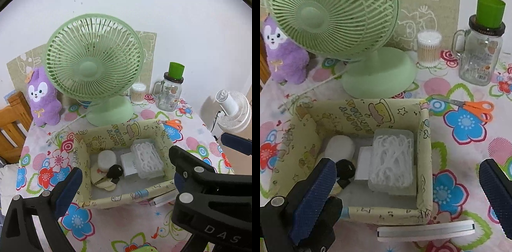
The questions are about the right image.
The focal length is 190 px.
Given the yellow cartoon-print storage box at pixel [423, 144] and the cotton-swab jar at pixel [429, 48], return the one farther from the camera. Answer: the cotton-swab jar
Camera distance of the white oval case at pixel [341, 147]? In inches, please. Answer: approximately 11.2 inches
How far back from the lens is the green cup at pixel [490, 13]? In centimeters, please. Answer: approximately 28.4 centimeters
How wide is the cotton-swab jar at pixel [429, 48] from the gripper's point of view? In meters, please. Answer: approximately 0.053 meters
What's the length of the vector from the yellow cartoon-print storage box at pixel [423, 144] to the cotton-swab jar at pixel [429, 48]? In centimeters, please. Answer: approximately 25.6 centimeters
